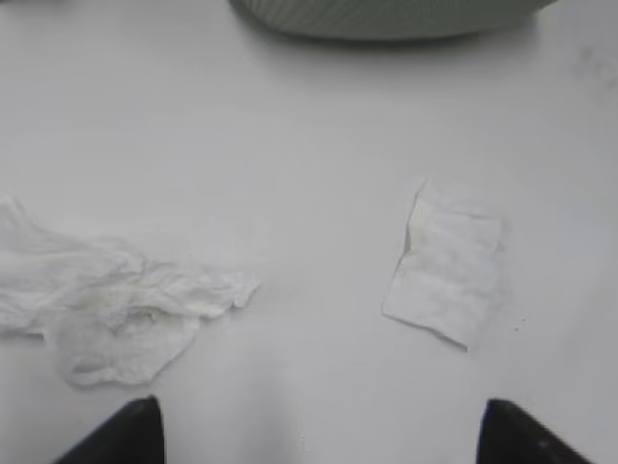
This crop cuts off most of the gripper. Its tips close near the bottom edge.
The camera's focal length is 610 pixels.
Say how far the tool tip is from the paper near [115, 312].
15.9 centimetres
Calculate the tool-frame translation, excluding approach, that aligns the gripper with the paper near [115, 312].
left 8.3 centimetres; down 2.8 centimetres
